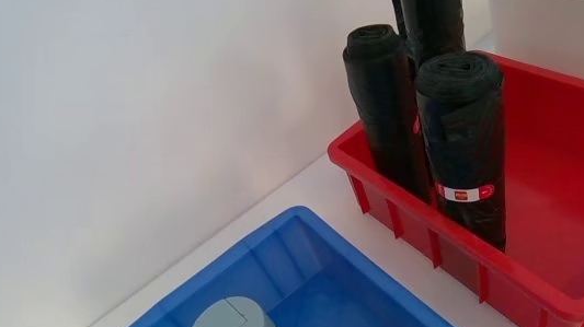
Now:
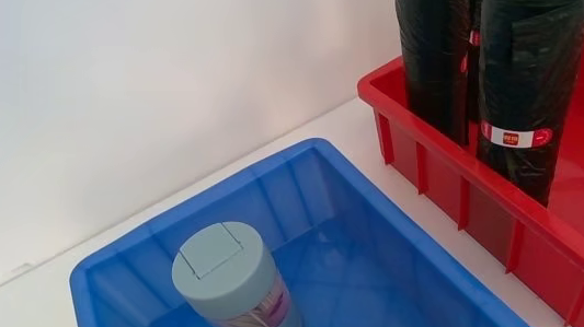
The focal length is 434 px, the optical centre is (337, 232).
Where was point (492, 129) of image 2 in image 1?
[444, 189]
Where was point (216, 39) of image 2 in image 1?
[197, 125]
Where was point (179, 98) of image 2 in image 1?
[170, 181]
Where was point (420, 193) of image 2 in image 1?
[396, 236]
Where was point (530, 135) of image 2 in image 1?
[476, 191]
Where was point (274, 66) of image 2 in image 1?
[252, 138]
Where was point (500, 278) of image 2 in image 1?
[475, 308]
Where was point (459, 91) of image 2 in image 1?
[416, 149]
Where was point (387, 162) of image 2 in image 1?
[364, 211]
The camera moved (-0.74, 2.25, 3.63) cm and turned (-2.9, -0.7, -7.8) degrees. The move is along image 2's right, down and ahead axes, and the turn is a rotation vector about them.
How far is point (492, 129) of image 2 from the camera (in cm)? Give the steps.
Match in image 1: (444, 189)
Lens distortion: small
Corrected for the turn = (444, 189) rotated by (2.9, 0.7, 7.8) degrees = (457, 182)
Parallax in y = 182 - 129 = 53 px
Pixels from centre = 182 - 232 = -50 px
Depth = (focal length * move down - pixels from centre * move ahead) / parallax = (434 * 2.25 - (-50) * 3.63) / 53 = (976.5 - (-181.5)) / 53 = 1158 / 53 = 21.8 cm
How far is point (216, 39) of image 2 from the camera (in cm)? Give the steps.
Match in image 1: (197, 125)
Lens distortion: small
Corrected for the turn = (197, 125) rotated by (2.9, 0.7, 7.8) degrees = (218, 84)
Parallax in y = 84 - 39 = 45 px
Pixels from centre = 84 - 232 = -148 px
Depth = (focal length * move down - pixels from centre * move ahead) / parallax = (434 * 2.25 - (-148) * 3.63) / 45 = (976.5 - (-537.24)) / 45 = 1513.74 / 45 = 33.6 cm
